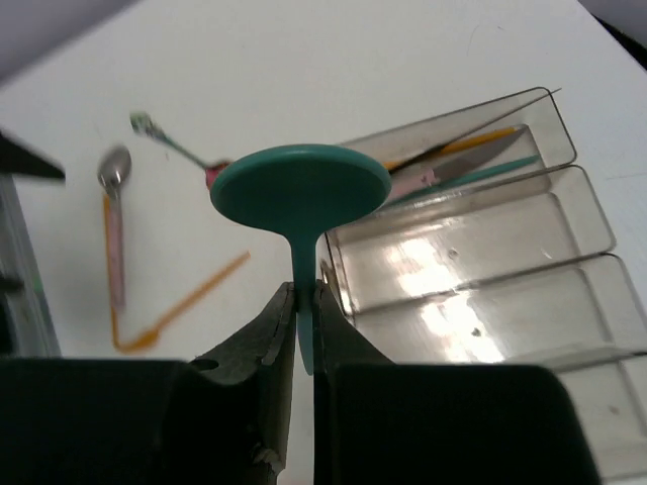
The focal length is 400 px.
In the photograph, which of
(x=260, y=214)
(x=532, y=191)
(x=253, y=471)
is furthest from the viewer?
(x=532, y=191)

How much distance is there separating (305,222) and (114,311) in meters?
0.410

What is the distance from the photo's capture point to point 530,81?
1.357 feet

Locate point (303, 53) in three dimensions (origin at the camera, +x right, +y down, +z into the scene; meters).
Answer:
(-0.024, -0.237, 0.478)

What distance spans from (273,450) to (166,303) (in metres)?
0.404

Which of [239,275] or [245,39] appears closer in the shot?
[239,275]

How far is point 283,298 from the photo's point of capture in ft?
0.408

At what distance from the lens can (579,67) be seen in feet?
1.332

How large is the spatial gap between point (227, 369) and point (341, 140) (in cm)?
39.9

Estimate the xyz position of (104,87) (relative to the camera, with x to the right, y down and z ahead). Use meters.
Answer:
(-0.297, -0.218, 0.531)

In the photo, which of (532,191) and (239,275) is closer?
(532,191)

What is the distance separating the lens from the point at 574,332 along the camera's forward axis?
0.354 meters

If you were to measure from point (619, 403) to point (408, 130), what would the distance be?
30.3 centimetres

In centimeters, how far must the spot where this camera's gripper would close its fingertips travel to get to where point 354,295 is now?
25.5

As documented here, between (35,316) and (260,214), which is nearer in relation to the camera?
(260,214)

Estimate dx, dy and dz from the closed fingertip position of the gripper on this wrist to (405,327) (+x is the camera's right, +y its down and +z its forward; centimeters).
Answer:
(8.6, 6.0, 23.4)

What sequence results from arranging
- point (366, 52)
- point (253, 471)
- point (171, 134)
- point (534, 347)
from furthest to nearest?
point (171, 134), point (366, 52), point (534, 347), point (253, 471)

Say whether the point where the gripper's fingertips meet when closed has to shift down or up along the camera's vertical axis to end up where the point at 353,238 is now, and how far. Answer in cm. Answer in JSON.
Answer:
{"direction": "up", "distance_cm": 2.6}

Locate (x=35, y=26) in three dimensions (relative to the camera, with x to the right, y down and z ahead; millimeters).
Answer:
(-403, -311, 549)

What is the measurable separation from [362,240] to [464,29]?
268 mm

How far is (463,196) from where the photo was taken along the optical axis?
399mm

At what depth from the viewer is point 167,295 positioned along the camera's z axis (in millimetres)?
443

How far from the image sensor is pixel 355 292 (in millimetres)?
401

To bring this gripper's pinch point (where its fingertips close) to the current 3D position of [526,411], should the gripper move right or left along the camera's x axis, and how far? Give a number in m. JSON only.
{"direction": "right", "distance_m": 0.023}

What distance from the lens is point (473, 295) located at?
0.378 meters

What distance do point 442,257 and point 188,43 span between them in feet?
1.395

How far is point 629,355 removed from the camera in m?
0.338
